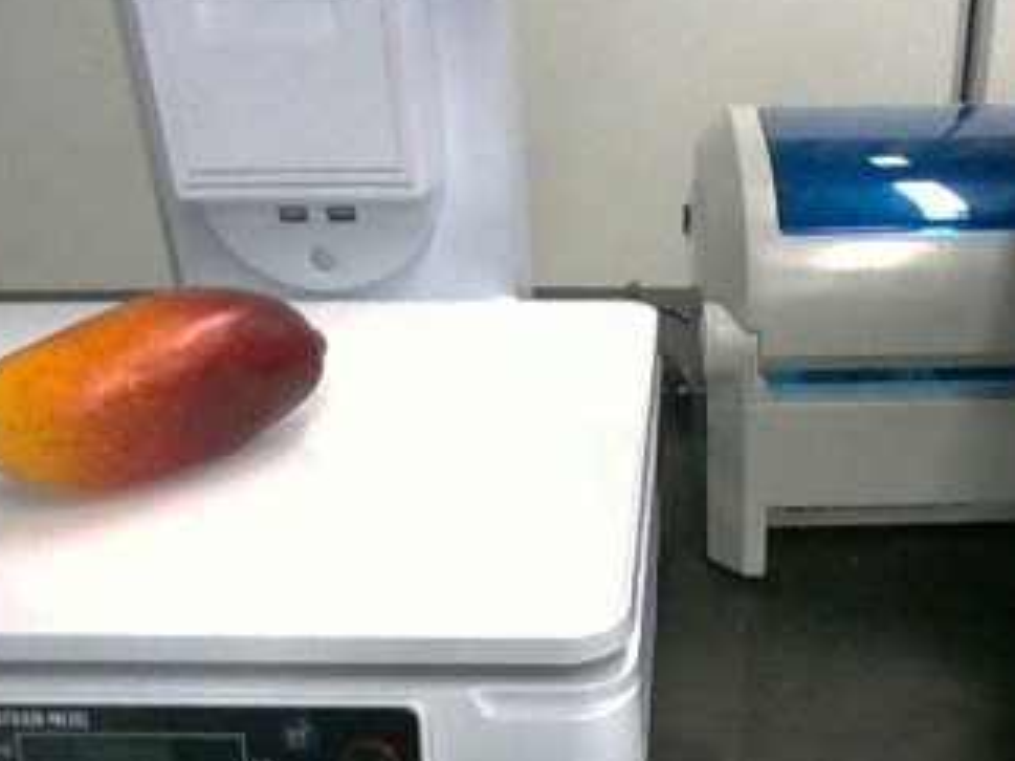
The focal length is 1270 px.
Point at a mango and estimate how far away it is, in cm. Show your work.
Position in the image: (142, 388)
Edge pixels: (107, 312), (178, 476)
Size in the image = sqrt((178 - 107)^2 + (476 - 312)^2) = 179 px
Real size ≈ 5.8 cm
Distance = focal length * real size / size in the image = 1270 * 5.8 / 179 = 41.2 cm
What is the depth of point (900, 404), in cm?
50.5
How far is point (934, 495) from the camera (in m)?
0.527
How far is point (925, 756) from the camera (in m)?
0.446
